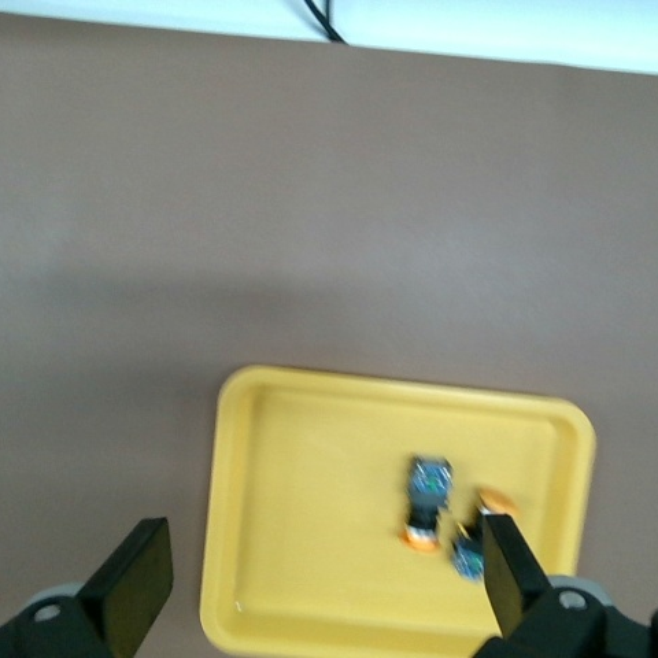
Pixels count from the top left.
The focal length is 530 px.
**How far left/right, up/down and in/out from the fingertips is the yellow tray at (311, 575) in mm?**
left 34, down 211 and forward 317

